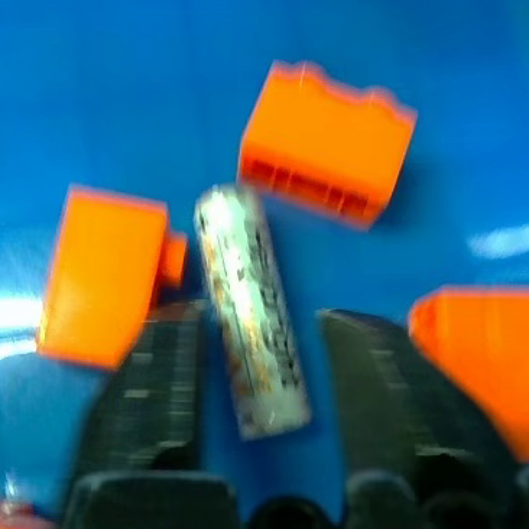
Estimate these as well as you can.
[request] If the image is cropped to the columns between its left edge and the long orange block at pixel (119, 252)'s center, is the battery at pixel (240, 271)'s center inside the crop?
[reply] No.
[request] Which way, left or right in the image, would the long orange block at pixel (119, 252) be shoved if the battery at pixel (240, 271) were pushed straight into it?
[reply] Left.
